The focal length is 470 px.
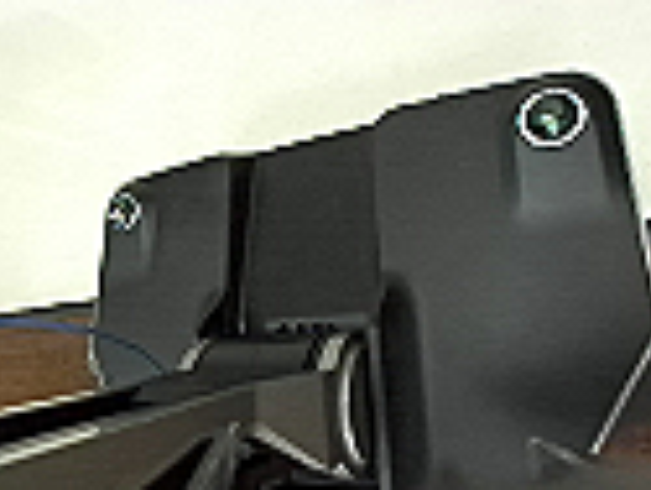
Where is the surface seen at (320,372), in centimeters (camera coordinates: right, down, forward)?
(-0.4, 10.1, 37.1)

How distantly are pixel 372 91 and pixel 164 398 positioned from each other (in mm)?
643

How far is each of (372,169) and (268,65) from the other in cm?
44.9

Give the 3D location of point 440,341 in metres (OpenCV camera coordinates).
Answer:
(0.106, 0.089, 0.436)

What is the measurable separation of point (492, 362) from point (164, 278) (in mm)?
413

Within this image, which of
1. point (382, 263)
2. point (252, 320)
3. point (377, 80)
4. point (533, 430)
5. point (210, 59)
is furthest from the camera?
point (210, 59)

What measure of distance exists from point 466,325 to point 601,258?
0.424ft

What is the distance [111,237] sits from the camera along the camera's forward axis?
0.66 metres

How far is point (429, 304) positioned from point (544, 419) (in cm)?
13.4

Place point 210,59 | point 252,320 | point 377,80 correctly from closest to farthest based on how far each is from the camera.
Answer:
point 252,320
point 377,80
point 210,59

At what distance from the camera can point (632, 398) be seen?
0.38 m

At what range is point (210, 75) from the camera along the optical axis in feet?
3.07

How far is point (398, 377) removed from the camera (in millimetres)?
438

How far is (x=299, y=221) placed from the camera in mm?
582

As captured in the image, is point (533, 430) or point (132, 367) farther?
point (132, 367)

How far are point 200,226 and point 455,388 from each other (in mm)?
365

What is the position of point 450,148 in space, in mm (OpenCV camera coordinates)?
(126, -98, 474)

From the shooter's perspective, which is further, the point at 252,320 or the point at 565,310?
the point at 252,320

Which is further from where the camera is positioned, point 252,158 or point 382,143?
point 252,158

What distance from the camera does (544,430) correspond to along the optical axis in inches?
15.43

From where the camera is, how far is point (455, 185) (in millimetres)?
466

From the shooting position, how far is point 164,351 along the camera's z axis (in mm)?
583

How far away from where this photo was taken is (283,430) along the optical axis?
0.34 m
